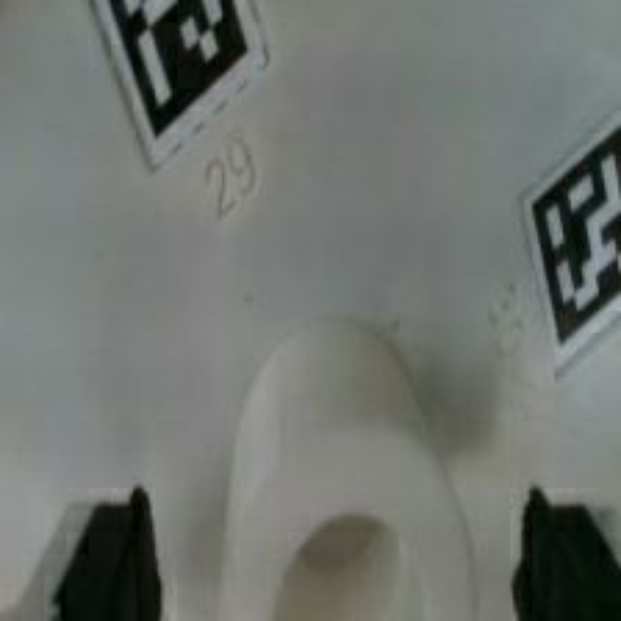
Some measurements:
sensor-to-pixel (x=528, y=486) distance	9.7 centimeters
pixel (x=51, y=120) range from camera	8.0 centimeters
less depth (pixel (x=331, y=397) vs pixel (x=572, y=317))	pixel (x=331, y=397)
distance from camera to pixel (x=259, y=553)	6.8 centimeters
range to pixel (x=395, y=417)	6.9 centimeters
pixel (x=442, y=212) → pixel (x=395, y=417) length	3.0 centimeters
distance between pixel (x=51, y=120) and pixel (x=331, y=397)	5.8 centimeters
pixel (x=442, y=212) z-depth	8.7 centimeters
